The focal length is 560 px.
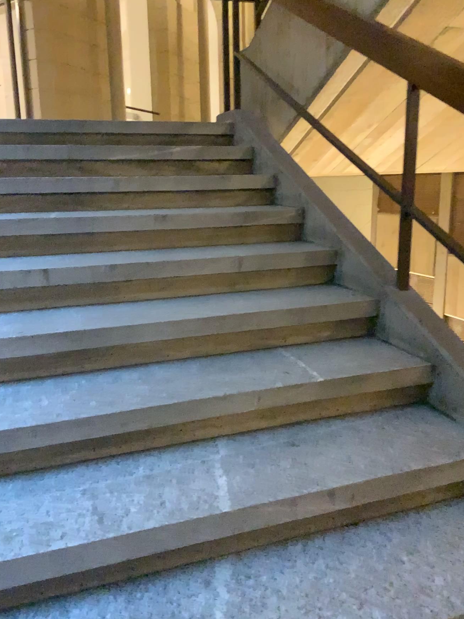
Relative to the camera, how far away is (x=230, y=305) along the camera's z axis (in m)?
2.03

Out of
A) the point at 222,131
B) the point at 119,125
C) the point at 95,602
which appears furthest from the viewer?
the point at 222,131

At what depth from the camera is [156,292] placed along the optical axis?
2.16 meters

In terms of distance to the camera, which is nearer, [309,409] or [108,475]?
[108,475]

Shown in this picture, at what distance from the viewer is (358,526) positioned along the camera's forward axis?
150cm

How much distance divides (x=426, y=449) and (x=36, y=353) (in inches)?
46.8

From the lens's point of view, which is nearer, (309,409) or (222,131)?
(309,409)

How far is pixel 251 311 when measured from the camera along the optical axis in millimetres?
1984

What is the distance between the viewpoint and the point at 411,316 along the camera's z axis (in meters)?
1.97

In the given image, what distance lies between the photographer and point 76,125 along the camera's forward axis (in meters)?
2.96

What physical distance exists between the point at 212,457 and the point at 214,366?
0.35 meters

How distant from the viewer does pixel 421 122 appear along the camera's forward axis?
347 centimetres

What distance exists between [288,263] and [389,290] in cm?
43

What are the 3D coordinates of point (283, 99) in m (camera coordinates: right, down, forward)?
(0.26, -1.07, 2.85)

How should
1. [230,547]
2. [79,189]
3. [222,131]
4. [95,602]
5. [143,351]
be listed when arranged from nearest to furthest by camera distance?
1. [95,602]
2. [230,547]
3. [143,351]
4. [79,189]
5. [222,131]

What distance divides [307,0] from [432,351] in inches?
63.5

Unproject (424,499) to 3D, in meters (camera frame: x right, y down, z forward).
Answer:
(0.54, 0.53, 1.58)

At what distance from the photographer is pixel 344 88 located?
9.24ft

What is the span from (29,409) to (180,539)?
1.78ft

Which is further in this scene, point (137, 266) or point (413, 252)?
point (137, 266)

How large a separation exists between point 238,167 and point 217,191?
236mm

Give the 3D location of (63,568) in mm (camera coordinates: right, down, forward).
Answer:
(-365, 562, 1235)

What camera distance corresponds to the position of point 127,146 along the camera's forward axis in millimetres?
2968
